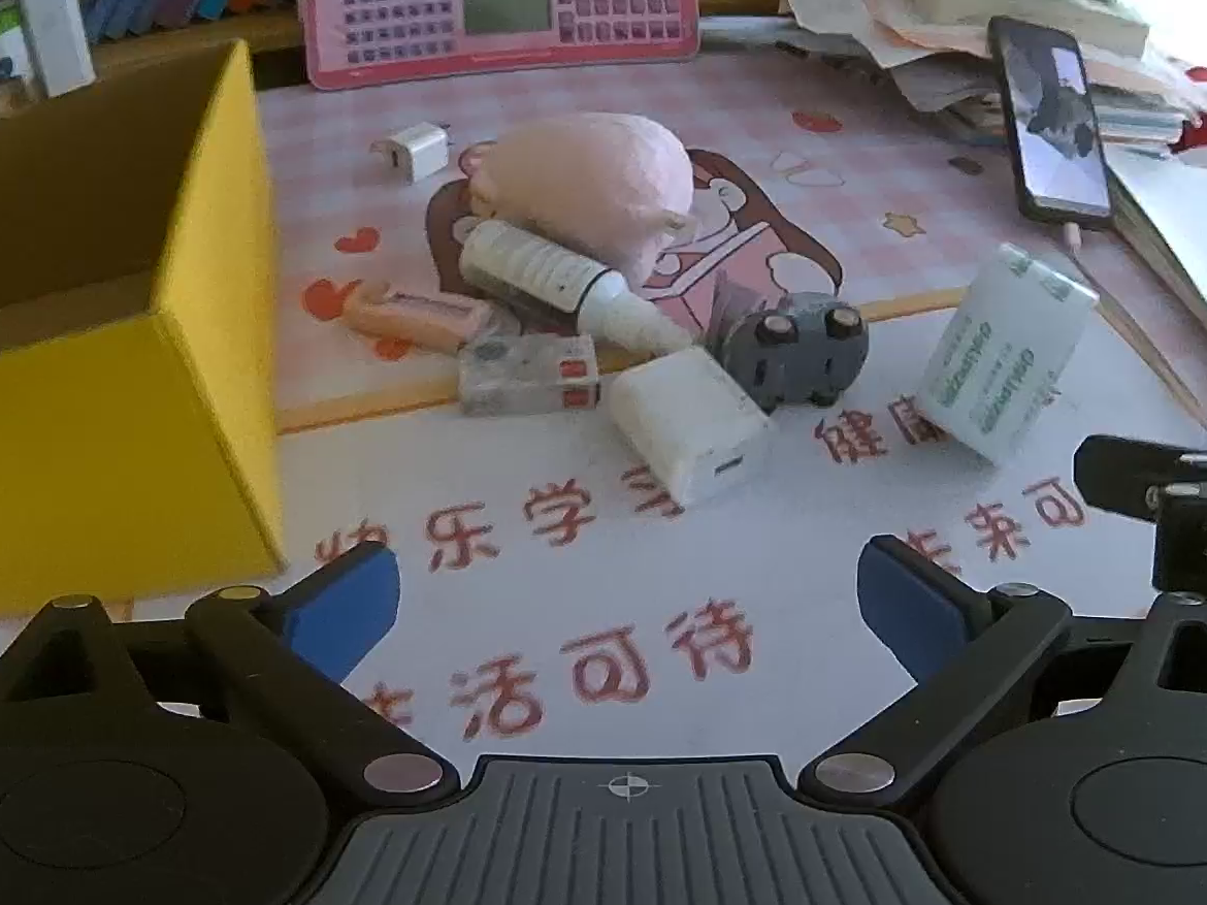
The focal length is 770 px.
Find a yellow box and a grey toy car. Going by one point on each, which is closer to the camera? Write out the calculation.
Yellow box: pixel (42, 362), depth: about 15.7 cm
Grey toy car: pixel (801, 352), depth: about 30.0 cm
Compare the depths: 15.7 < 30.0
Closer to the camera: yellow box
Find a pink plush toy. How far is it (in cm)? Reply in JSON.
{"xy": [589, 187], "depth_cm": 33.3}
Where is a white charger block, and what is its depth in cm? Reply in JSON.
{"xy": [692, 424], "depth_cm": 27.5}
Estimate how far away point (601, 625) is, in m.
0.24
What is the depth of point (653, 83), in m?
0.56
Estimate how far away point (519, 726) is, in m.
0.21
